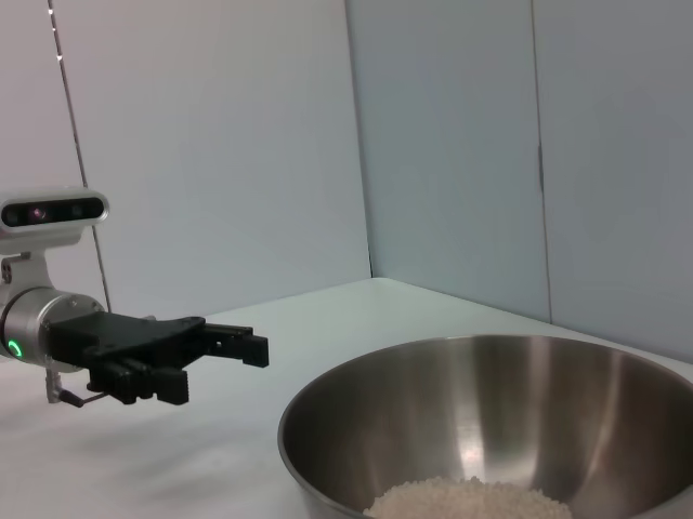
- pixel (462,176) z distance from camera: 80.7 centimetres
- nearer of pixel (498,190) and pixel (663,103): Pixel (663,103)
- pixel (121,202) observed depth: 85.3 centimetres
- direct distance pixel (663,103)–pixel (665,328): 20.3 centimetres
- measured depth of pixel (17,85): 77.4 centimetres
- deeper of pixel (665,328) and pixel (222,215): Pixel (222,215)
